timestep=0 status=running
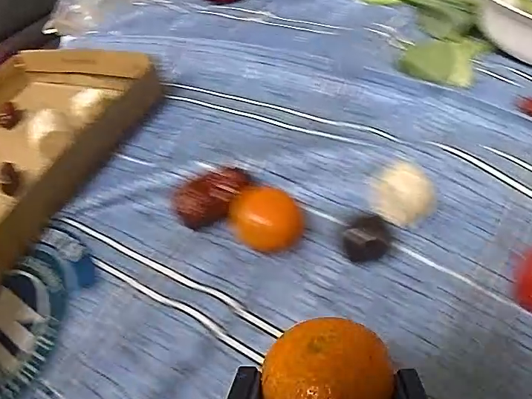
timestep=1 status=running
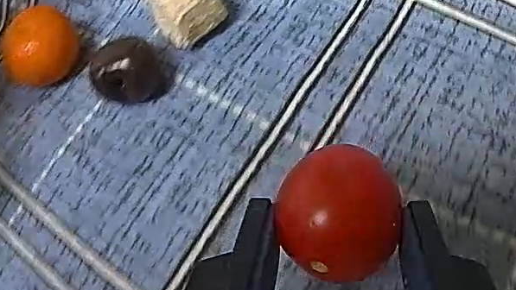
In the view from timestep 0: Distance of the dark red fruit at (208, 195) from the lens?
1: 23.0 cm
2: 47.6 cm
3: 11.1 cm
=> 1
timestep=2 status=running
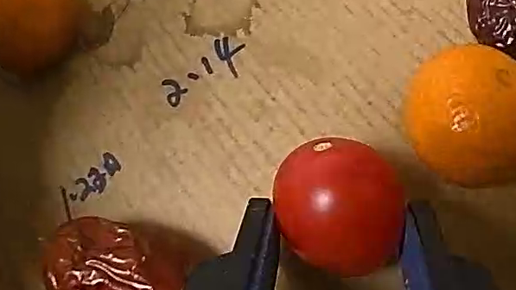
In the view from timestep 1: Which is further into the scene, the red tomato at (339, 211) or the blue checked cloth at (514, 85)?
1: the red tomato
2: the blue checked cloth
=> 2
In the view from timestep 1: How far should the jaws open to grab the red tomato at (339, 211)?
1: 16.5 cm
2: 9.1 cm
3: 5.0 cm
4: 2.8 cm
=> 4
